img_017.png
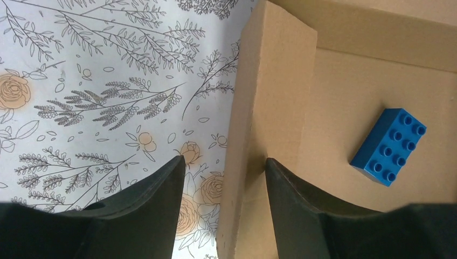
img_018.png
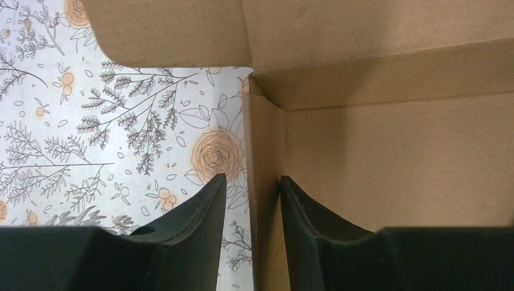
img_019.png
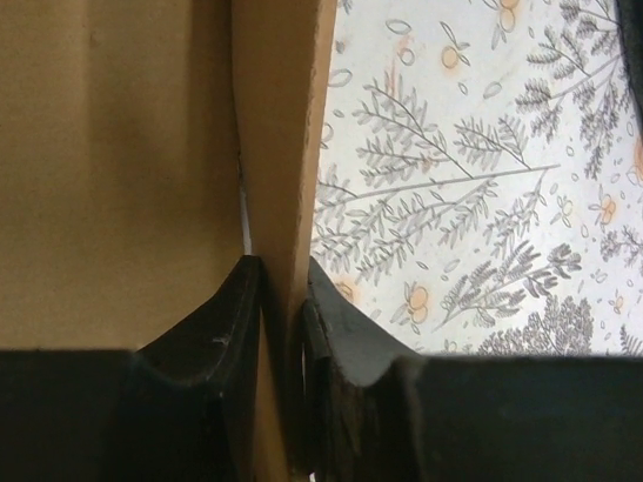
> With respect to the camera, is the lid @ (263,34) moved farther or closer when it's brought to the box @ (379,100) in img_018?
farther
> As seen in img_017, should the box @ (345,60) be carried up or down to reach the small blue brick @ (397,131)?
down
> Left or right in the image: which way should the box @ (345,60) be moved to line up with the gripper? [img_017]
left
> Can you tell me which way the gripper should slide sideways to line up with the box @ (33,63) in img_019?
left
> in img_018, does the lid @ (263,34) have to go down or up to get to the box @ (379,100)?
down
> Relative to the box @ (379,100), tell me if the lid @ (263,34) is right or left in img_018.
left
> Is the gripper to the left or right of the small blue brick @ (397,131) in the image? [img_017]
left
